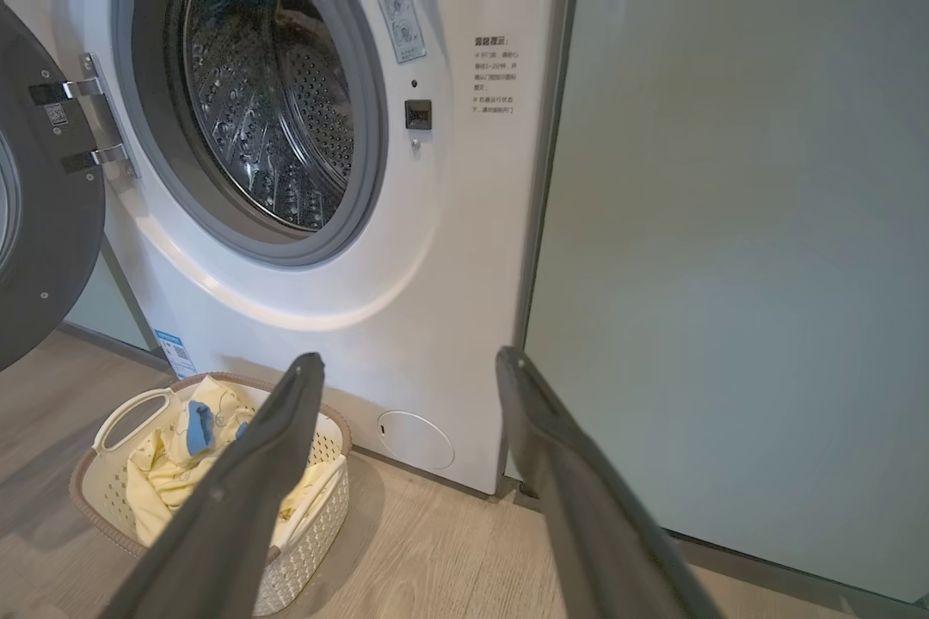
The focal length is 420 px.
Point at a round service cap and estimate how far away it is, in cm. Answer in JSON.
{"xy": [415, 439], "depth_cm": 55.3}
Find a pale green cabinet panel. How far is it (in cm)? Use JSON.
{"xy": [722, 259], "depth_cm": 28.7}
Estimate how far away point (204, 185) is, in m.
0.52
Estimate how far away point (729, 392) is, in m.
0.34
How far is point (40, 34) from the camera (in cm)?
44.1
